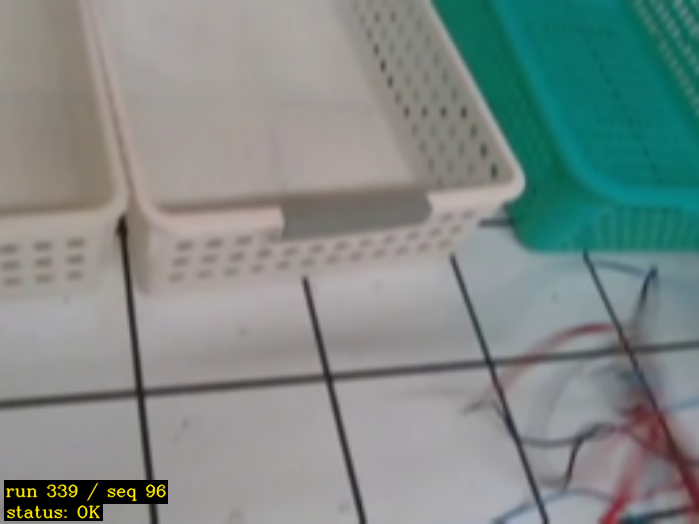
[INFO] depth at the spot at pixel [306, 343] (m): 0.425
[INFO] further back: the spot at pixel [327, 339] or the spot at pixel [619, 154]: spot at pixel [619, 154]
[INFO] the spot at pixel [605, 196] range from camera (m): 0.406
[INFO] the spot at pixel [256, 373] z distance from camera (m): 0.406
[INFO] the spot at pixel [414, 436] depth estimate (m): 0.413
